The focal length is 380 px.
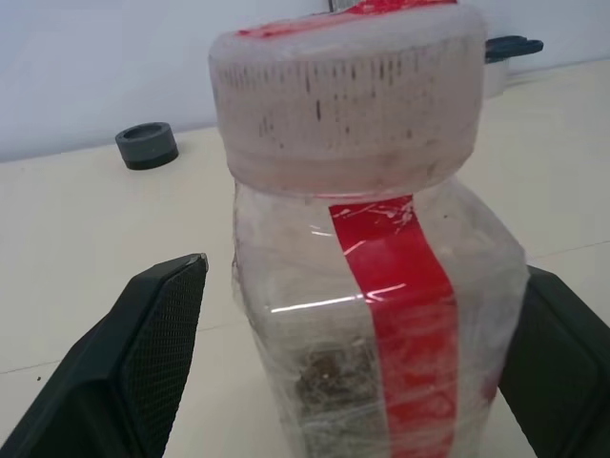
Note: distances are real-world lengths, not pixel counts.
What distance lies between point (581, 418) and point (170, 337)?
73 millimetres

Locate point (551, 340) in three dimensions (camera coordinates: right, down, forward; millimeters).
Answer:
(44, 20, 67)

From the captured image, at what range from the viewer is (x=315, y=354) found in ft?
0.212

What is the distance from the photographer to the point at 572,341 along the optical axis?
0.062 m

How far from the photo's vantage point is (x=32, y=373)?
0.211m

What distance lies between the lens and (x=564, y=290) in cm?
7.1

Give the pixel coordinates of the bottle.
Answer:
[367, 277]

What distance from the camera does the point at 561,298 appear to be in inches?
2.72

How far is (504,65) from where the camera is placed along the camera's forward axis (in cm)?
50.1

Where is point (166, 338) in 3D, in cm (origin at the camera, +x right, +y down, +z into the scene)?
(-2.7, 2.0, 7.1)

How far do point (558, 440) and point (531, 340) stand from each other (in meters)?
0.017

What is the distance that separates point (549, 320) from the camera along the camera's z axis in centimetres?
6.8

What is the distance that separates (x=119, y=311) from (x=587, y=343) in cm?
7.9

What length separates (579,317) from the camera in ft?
0.214
